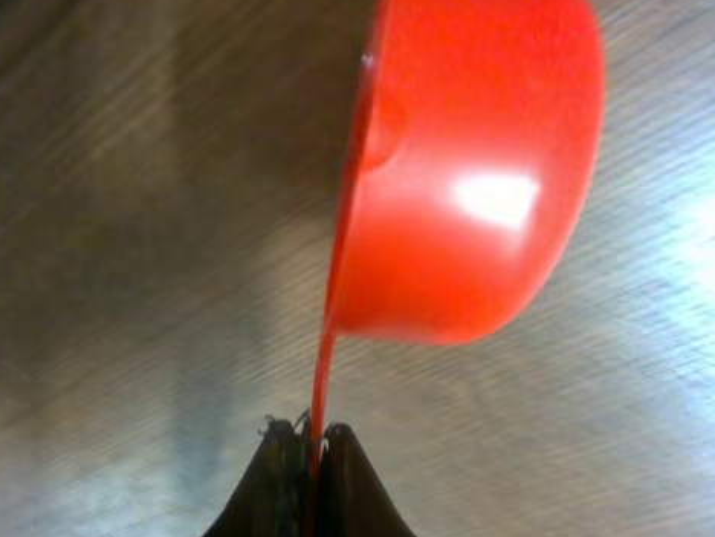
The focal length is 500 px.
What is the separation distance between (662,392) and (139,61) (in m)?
0.14

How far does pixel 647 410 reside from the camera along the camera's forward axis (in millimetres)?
121

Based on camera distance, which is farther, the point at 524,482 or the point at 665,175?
the point at 524,482

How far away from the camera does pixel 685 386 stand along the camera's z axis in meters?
0.12

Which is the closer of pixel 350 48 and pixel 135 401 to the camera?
pixel 350 48

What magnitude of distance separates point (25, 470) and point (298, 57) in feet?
0.51

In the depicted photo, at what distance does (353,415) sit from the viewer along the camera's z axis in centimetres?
13.1

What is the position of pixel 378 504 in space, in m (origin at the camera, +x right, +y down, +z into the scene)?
(0.003, 0.030, 0.064)

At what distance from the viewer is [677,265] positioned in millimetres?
109

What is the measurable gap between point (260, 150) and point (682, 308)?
0.10m

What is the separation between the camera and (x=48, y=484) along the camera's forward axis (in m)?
0.15

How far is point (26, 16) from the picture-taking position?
0.11m

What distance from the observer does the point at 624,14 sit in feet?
0.31

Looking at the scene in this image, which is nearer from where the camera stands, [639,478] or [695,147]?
[695,147]

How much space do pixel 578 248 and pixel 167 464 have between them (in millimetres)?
127

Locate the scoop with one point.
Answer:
[477, 173]

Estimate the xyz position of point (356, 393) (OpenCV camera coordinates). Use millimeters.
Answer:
(0, 32, 129)

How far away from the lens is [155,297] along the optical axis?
126 mm
